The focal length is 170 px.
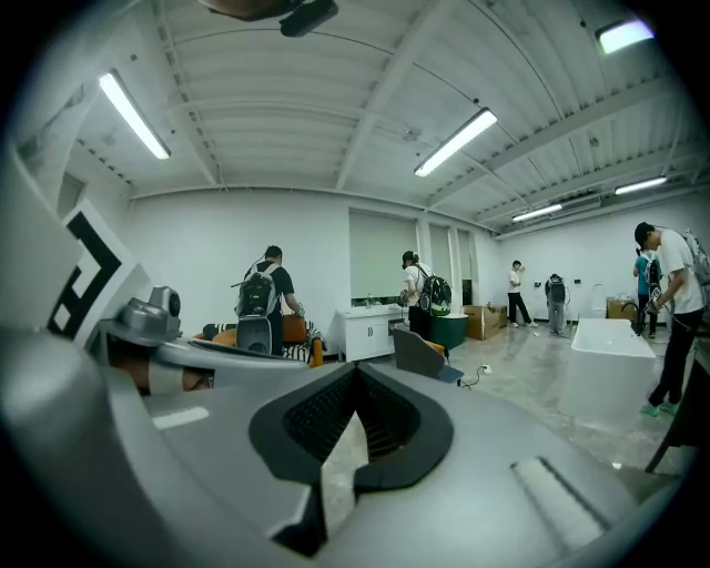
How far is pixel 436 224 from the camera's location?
11.249 ft

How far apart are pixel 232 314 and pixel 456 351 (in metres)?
3.472

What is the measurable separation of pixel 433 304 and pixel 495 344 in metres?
2.059

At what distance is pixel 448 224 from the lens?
351.2 centimetres

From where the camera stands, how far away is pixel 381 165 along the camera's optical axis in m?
2.123

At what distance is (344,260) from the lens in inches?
102.25

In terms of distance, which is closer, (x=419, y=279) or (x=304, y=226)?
(x=419, y=279)

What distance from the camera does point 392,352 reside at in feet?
7.452

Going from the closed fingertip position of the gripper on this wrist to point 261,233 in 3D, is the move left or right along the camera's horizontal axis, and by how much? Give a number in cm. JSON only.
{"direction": "left", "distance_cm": 139.6}

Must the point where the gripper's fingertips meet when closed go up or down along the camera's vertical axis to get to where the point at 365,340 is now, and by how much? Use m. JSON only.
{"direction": "down", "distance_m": 0.707}

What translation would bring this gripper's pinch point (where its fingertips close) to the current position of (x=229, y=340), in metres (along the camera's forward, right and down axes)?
(1.416, -1.405, 0.579)

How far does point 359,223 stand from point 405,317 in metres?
1.733

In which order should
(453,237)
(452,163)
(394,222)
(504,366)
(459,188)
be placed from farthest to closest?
(453,237)
(394,222)
(459,188)
(452,163)
(504,366)

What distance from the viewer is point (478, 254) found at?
12.132ft

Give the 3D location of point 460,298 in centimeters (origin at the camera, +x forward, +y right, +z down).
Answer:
(342.3, 231.4, 37.3)

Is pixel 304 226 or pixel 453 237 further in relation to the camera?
pixel 453 237

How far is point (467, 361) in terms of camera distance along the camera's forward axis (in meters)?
2.011

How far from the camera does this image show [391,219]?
306.7 centimetres

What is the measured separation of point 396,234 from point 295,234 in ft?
5.994

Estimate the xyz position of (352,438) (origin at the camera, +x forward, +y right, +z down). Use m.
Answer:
(0.947, -0.041, 1.125)

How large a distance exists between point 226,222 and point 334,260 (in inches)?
68.04

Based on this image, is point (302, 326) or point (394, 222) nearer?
point (302, 326)

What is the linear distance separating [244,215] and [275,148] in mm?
1057

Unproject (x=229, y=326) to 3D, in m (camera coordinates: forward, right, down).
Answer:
(1.924, -1.759, 0.605)

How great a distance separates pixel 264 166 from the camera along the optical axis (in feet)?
6.314

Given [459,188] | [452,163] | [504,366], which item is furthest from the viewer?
[459,188]

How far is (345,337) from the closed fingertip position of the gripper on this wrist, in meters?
2.059
